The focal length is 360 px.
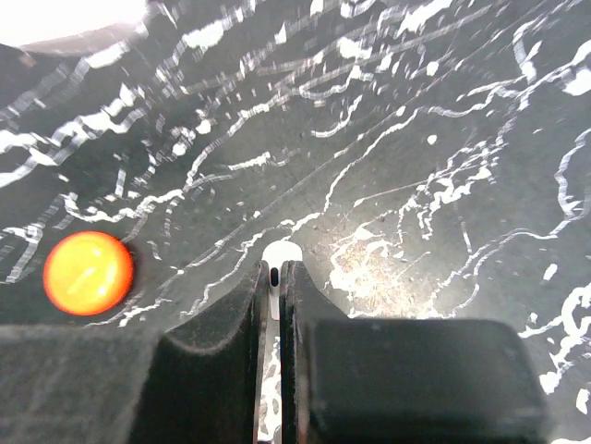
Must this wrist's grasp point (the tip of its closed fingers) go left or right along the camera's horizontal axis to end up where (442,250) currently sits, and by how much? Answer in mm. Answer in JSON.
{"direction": "right", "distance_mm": 95}

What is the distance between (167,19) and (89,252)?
0.172 metres

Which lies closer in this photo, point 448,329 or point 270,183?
point 448,329

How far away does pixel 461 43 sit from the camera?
0.235 m

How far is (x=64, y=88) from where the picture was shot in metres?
0.255

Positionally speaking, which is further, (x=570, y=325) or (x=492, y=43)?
(x=492, y=43)

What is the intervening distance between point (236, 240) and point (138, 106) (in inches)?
4.60

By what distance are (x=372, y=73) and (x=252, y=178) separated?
0.105 metres

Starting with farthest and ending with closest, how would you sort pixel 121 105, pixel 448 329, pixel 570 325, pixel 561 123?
pixel 121 105 → pixel 561 123 → pixel 570 325 → pixel 448 329

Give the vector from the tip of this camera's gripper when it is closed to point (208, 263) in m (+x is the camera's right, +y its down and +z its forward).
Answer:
(-0.046, 0.006, 0.075)

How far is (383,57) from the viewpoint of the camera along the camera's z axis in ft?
0.781

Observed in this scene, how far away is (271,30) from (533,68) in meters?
0.173

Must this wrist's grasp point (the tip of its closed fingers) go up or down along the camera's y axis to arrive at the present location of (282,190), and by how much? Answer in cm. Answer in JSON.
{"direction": "up", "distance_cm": 3.9}

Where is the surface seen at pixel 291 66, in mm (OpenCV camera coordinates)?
(-3, -107, 243)

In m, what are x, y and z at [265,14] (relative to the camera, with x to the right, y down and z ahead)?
(-0.021, -0.147, 0.251)

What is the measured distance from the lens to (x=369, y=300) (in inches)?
8.35

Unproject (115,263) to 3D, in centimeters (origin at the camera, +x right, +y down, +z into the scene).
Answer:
(-10.6, 2.2, 21.2)

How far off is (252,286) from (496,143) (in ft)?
0.623

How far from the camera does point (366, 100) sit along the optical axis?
0.768 feet

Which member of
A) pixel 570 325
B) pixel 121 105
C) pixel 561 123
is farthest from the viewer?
pixel 121 105

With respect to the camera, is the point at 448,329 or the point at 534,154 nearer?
the point at 448,329

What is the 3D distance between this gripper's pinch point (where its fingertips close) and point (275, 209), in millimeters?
82

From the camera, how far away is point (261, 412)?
206 millimetres

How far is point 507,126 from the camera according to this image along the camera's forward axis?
223 millimetres

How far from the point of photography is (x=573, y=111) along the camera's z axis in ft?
0.726

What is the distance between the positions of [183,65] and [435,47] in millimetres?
170

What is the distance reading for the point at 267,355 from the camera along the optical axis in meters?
0.211
